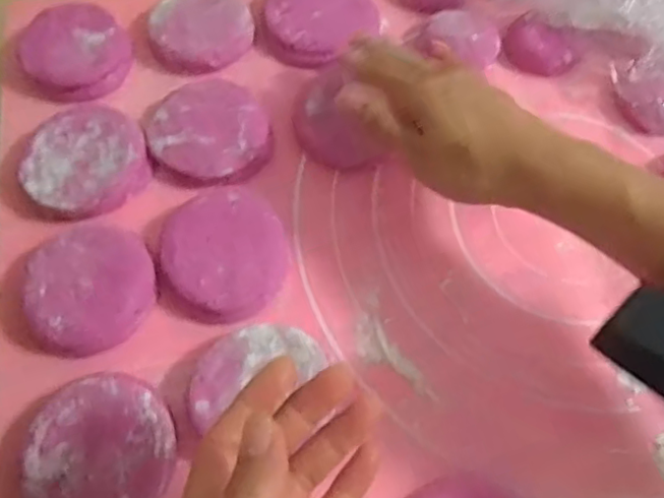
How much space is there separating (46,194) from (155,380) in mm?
132

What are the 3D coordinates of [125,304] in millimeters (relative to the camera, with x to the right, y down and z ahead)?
(-113, 30, 344)

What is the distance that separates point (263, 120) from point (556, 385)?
238mm

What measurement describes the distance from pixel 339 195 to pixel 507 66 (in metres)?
0.16

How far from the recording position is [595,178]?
0.28 meters

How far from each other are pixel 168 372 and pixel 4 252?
0.12 meters

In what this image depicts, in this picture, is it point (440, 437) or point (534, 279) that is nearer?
point (440, 437)

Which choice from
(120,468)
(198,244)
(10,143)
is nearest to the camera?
(120,468)

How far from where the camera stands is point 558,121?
0.43 meters

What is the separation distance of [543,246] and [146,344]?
239 millimetres

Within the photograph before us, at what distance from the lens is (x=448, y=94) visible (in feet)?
1.06

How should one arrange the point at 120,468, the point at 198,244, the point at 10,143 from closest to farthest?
1. the point at 120,468
2. the point at 198,244
3. the point at 10,143

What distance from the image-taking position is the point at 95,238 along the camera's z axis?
36.0 centimetres

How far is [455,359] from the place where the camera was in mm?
351

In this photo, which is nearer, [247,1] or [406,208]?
[406,208]

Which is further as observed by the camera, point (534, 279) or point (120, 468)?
point (534, 279)

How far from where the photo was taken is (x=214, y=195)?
37.5 cm

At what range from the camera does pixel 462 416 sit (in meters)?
0.34

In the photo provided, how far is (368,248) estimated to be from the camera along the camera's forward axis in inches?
15.10

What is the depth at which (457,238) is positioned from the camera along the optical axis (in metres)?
0.39

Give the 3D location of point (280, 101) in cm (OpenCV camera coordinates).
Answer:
(-3.5, -10.0, 42.5)

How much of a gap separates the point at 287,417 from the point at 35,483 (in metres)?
0.14

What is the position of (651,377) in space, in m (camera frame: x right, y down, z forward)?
(0.129, 0.052, 0.253)
